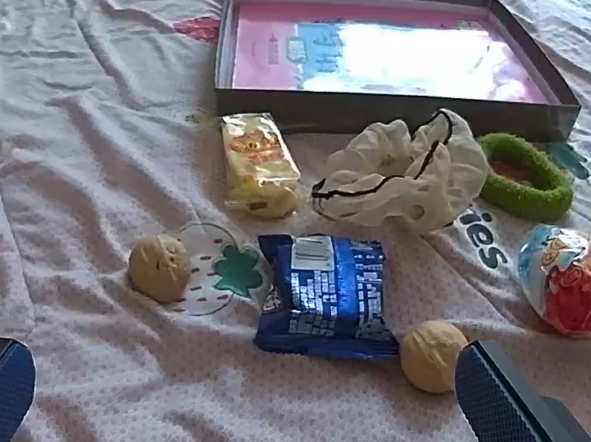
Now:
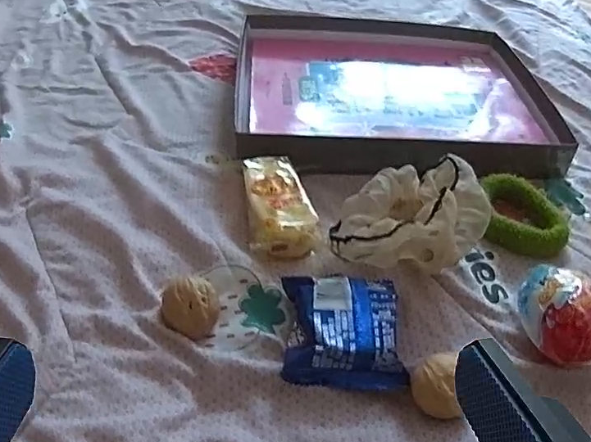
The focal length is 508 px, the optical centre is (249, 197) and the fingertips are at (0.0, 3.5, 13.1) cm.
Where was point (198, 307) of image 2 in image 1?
[166, 267]
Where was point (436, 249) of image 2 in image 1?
[427, 205]
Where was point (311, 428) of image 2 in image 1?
[286, 401]
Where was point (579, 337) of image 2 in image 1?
[586, 304]
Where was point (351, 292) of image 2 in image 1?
[333, 251]
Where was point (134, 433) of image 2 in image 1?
[91, 403]
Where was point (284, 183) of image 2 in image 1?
[265, 139]
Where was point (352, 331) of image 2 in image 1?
[333, 293]
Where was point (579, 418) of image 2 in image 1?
[583, 408]
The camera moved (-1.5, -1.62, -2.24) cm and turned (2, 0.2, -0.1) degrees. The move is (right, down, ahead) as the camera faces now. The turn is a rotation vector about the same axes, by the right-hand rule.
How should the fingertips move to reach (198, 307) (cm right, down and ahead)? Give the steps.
In image 1: (166, 267)
Lens distortion: small
Corrected for the turn = (166, 267) rotated by (-2, -0.2, 0.1) degrees = (164, 285)
Disparity in x = 164 - 198 = -34 px
Pixels from centre = 164 - 249 = -85 px
Depth = (focal length * move right - pixels from centre * move ahead) / disparity = (508 * (-1.5) - (-85) * (-2.24)) / (-34) = (-762 - 190.4) / (-34) = -952.4 / (-34) = 28.0 cm
Right of the camera = (x - centre x) * depth / focal length = (198 - 249) * 28.0 / 508 = -2.8 cm
Down from the camera = (y - centre y) * depth / focal length = (307 - 197) * 28.0 / 508 = 6.1 cm
From the fingertips = (right, down, depth) - fingertips = (-2.8, 6.1, 28.0) - (0.0, 3.5, 13.1) = (-2.8, 2.6, 14.9) cm
Between the fingers? no
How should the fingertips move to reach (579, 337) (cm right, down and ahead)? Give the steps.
In image 1: (586, 304)
Lens distortion: too large to triangulate
Depth by eye ≈ 21.8 cm
Right of the camera ≈ 17.3 cm
Down from the camera ≈ 7.4 cm
From the fingertips = (right, down, depth) - fingertips = (17.3, 7.4, 21.8) - (0.0, 3.5, 13.1) = (17.3, 3.9, 8.7) cm
Between the fingers? no
